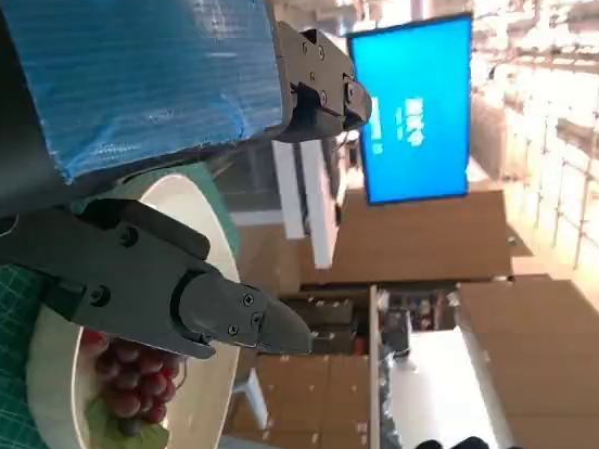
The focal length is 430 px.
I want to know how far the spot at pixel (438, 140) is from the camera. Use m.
Around 1.329 metres.
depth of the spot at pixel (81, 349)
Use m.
Roughly 0.277 metres from the viewpoint.
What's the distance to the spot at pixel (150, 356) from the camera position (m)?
I'd estimate 0.304 metres.
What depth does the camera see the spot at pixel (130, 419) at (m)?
Depth: 0.307 metres.
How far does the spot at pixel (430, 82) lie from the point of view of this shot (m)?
Estimated at 1.255 metres.
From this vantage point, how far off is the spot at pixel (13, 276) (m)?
Depth: 0.240 metres.
